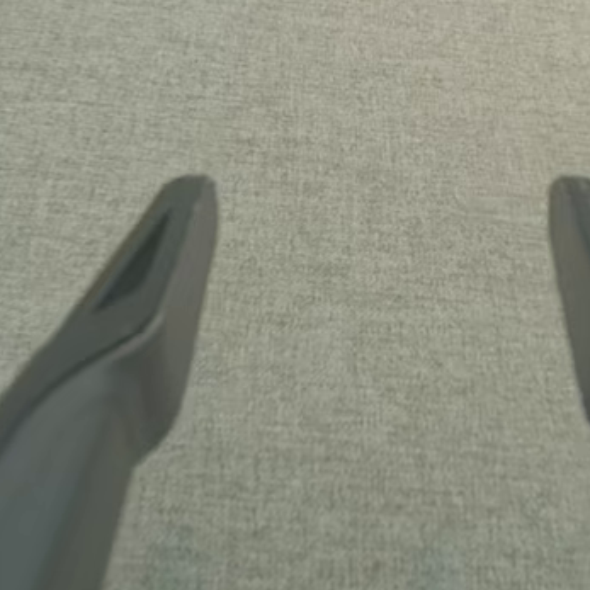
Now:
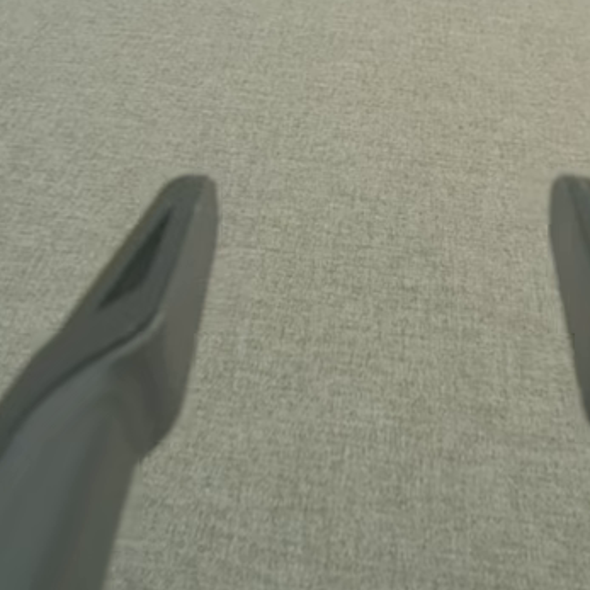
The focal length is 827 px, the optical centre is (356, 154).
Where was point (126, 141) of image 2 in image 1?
out of view
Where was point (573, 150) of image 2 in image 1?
out of view
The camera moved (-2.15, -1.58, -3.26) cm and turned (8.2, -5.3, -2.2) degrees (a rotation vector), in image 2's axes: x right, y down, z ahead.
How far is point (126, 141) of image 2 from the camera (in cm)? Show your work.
Match in image 1: out of view, so can't triangulate
Estimated depth ≈ 28.4 cm
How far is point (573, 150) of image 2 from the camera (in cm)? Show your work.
Match in image 1: out of view, so can't triangulate
Estimated depth ≈ 30.2 cm
